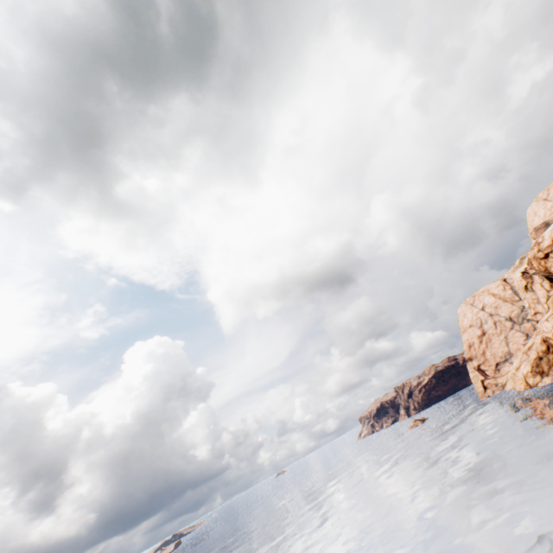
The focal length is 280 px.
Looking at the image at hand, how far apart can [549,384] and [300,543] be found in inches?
2340

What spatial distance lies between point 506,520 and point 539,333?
195 feet

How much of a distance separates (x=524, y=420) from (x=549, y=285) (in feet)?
130

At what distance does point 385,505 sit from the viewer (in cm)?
4331

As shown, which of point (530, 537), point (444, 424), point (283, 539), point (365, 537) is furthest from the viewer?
point (444, 424)

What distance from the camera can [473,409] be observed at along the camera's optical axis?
75688mm

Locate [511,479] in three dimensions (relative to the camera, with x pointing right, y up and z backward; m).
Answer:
(25.71, -22.22, -30.19)

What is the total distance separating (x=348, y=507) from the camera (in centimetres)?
5300

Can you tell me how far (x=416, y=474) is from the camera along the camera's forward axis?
49.4 m

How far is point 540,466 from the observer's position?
29.6 m

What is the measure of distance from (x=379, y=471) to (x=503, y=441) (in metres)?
35.1

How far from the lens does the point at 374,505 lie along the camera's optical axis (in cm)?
4609

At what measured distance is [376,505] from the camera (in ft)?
151

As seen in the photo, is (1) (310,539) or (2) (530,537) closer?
(2) (530,537)

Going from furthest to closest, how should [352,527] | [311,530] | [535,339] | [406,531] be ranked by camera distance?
[535,339] > [311,530] > [352,527] > [406,531]

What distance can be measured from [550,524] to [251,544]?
71.0 metres

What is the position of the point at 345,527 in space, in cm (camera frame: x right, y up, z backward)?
(1094, -3997, -4403)

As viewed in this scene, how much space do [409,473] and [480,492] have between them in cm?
2440

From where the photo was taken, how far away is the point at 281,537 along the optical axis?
59.4 meters

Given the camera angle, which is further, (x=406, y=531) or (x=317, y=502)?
(x=317, y=502)

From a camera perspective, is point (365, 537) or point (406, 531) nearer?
point (406, 531)

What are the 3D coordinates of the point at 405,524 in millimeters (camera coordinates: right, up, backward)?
(15826, -30329, -33875)

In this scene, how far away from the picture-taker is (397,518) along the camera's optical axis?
36875 millimetres
